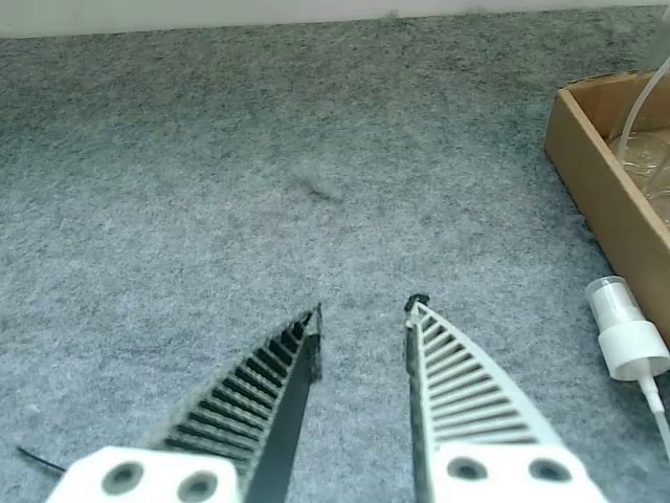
The camera depth at the spot at (170, 365) is 8.9 in.
From the camera, the spot at (151, 206) is more distant than the spot at (644, 483) by 4.4 in.
The z-distance from the camera to the spot at (128, 82) is 14.4 in.
The estimated depth of the spot at (594, 225) from the camera is 9.3 in.
Relative to the camera, the spot at (424, 58) sits at a depth of 13.5 in.
